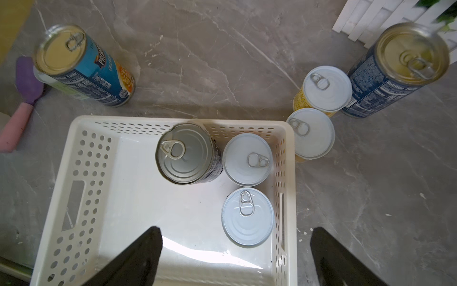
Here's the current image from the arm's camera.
The white-lidded short can seen at <248, 212> lies at roughly 23.0 centimeters from the camera.
Side to side, the width of the white-lidded short can seen at <248, 212> is about 7.5 centimeters.
